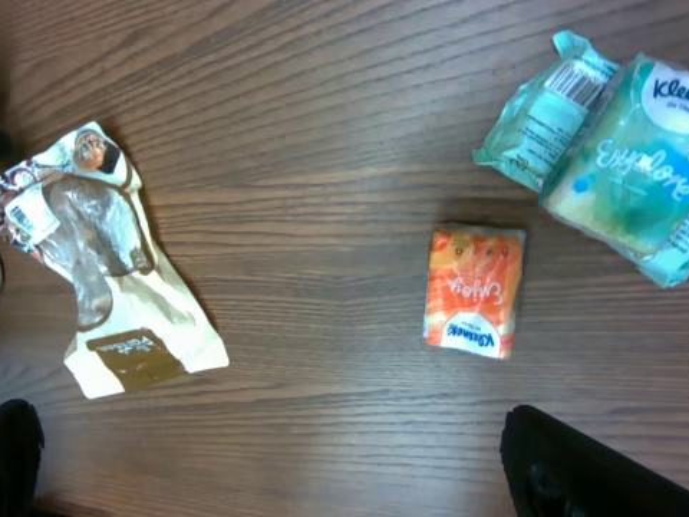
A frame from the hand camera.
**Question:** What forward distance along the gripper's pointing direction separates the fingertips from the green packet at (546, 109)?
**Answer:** Around 6.9 in.

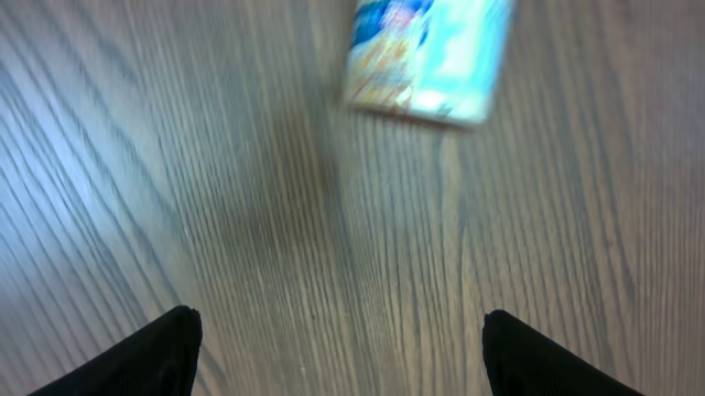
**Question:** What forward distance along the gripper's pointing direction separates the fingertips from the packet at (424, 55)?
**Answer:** Around 3.0 in.

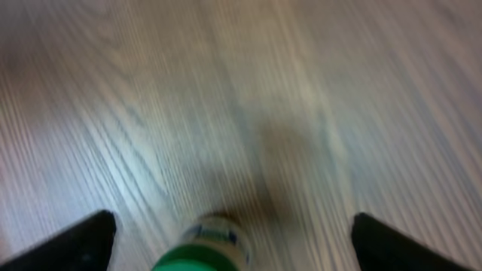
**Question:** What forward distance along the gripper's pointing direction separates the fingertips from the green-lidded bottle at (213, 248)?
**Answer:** Around 1.5 in.

